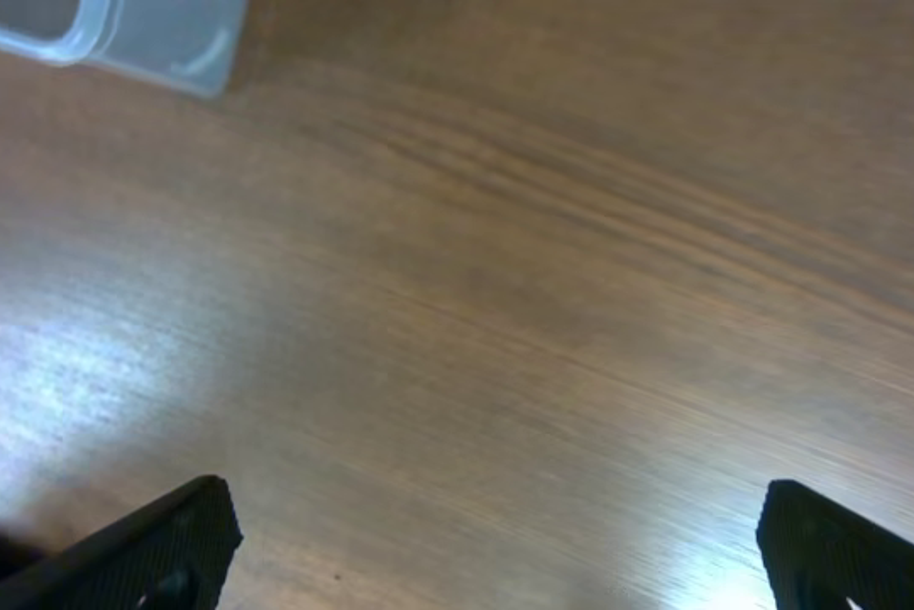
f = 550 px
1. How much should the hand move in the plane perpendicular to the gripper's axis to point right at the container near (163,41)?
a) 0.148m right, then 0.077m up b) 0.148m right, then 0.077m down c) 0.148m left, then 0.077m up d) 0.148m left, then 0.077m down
c
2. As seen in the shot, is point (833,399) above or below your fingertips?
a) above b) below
a
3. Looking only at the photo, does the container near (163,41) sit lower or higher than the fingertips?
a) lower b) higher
b
